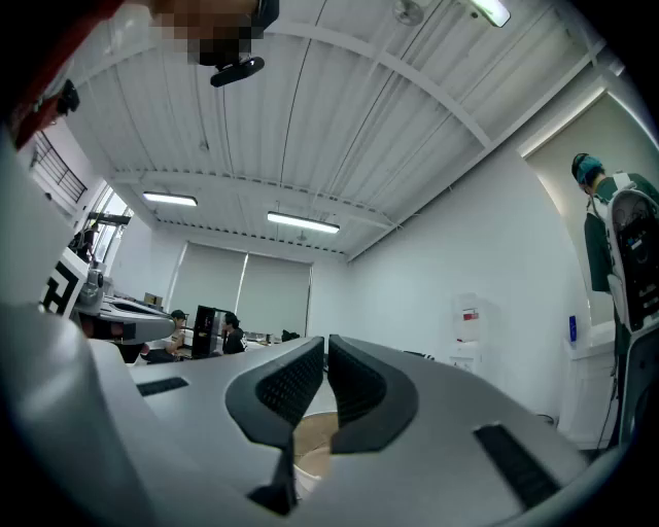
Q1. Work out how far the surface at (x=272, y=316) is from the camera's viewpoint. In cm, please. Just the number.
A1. 344

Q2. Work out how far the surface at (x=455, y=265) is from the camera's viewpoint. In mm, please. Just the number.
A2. 1538

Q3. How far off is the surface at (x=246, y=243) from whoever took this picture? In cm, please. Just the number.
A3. 358

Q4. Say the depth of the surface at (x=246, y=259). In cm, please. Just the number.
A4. 362

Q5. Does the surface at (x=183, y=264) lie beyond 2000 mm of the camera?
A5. yes

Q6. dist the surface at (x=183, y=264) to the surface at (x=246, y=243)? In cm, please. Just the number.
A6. 174

